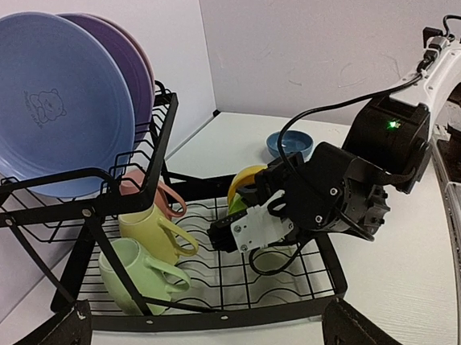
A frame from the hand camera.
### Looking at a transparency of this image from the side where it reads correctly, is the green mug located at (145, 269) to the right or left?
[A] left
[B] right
A

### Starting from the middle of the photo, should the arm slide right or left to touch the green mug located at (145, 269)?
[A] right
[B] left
B

